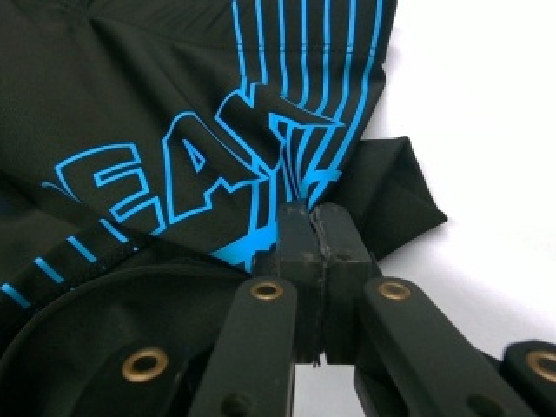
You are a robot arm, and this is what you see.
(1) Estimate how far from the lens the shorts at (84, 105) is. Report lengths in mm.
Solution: Roughly 188 millimetres from the viewpoint.
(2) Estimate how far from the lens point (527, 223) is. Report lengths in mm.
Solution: Roughly 139 millimetres from the viewpoint.
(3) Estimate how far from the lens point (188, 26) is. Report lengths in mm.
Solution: Roughly 199 millimetres from the viewpoint.
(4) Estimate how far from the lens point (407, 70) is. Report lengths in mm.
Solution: Roughly 174 millimetres from the viewpoint.
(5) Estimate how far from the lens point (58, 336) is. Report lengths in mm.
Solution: Roughly 124 millimetres from the viewpoint.
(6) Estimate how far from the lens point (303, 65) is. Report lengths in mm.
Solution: Roughly 172 millimetres from the viewpoint.
